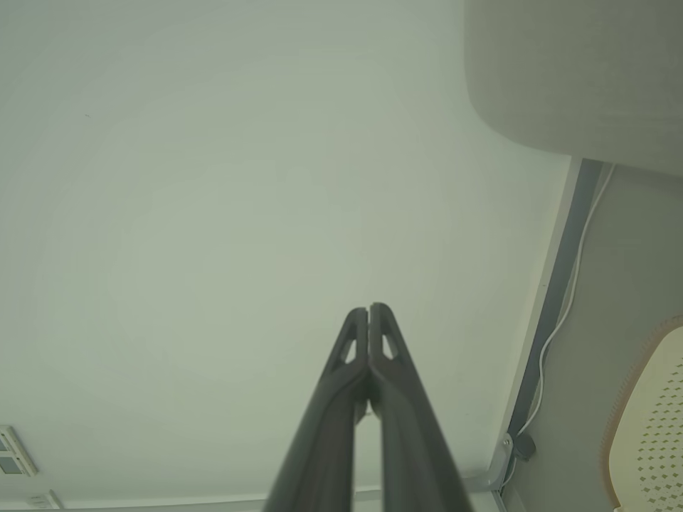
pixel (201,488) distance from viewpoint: 94.9 centimetres.
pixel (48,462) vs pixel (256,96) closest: Pixel (256,96).
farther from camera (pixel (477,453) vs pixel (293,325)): Pixel (477,453).
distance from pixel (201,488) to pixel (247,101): 99.8 centimetres.
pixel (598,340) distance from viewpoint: 65.1 centimetres.
